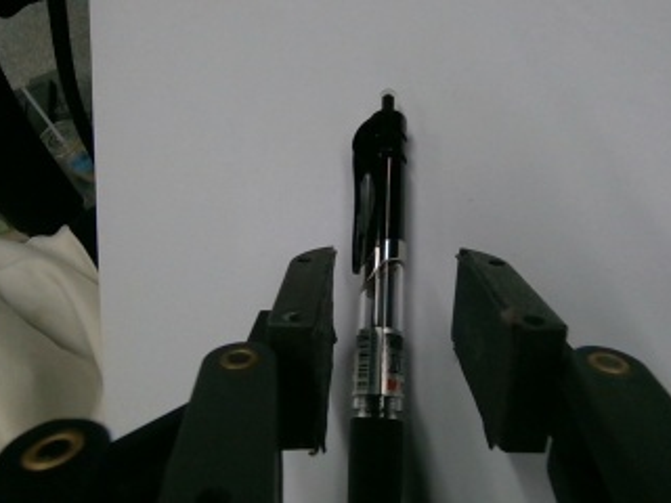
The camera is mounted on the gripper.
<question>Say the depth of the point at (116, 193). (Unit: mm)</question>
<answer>154 millimetres</answer>
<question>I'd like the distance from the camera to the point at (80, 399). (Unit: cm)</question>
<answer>19.6 centimetres</answer>
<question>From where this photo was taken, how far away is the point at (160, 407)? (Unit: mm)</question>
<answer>120 millimetres</answer>
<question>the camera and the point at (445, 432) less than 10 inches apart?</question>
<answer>yep</answer>
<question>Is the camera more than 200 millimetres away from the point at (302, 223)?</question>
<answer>nope</answer>
